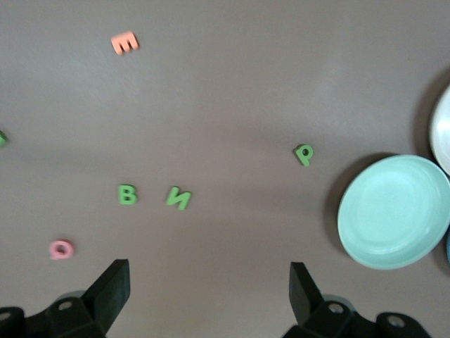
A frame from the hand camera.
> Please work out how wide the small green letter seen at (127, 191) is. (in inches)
1.1 inches
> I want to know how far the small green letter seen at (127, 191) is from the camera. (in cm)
44.1 centimeters
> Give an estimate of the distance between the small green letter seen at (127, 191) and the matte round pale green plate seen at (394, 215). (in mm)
471 millimeters
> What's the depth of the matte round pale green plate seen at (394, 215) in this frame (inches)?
19.3 inches
